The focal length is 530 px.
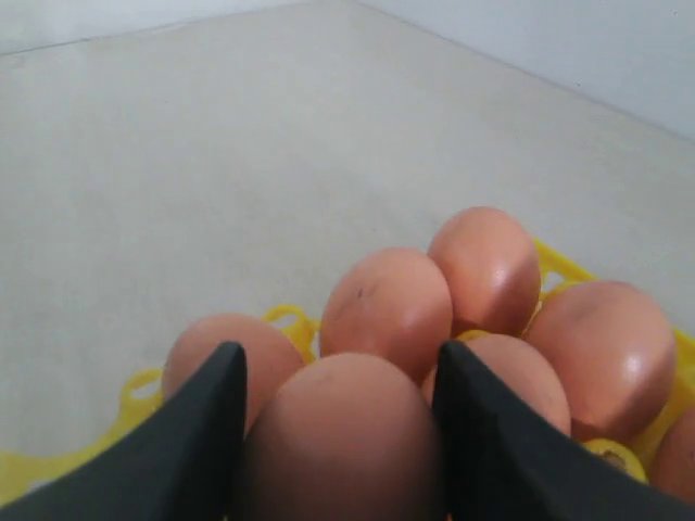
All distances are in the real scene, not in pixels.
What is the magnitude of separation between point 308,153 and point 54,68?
1.052 feet

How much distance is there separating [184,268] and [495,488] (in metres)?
0.24

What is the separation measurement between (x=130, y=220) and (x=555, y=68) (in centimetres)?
37.5

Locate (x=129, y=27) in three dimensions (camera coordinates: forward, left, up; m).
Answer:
(0.630, 0.251, 0.246)

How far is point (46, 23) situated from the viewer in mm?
585

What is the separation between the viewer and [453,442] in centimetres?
10.5

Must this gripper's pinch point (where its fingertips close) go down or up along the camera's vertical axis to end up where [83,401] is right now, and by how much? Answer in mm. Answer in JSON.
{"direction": "down", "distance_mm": 36}

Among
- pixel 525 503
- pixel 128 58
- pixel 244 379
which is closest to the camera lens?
pixel 525 503

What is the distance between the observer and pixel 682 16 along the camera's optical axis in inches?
14.56

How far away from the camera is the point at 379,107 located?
45.1 centimetres

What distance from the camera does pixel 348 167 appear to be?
1.227ft

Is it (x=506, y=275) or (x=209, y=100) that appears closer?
(x=506, y=275)

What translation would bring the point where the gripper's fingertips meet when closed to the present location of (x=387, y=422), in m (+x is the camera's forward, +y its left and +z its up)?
(-0.026, -0.008, 0.000)

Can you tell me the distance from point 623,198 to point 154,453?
33.4cm

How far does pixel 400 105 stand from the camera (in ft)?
1.49

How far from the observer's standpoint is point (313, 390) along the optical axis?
10.0cm

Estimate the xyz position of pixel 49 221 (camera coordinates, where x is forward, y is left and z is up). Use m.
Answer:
(0.331, 0.181, 0.010)

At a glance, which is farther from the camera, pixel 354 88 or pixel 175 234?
pixel 354 88

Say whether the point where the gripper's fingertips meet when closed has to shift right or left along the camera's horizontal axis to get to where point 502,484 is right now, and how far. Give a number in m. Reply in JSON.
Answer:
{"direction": "right", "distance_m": 0.023}

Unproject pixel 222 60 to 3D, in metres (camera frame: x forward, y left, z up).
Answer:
(0.552, 0.127, 0.183)

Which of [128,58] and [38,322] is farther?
[128,58]

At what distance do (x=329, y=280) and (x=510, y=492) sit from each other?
210mm

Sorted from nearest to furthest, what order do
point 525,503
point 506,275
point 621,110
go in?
point 525,503, point 506,275, point 621,110

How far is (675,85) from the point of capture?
39.0 cm

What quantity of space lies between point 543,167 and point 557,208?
0.166 ft

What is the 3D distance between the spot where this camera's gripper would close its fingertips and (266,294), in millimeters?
159

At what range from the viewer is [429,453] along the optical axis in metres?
0.10
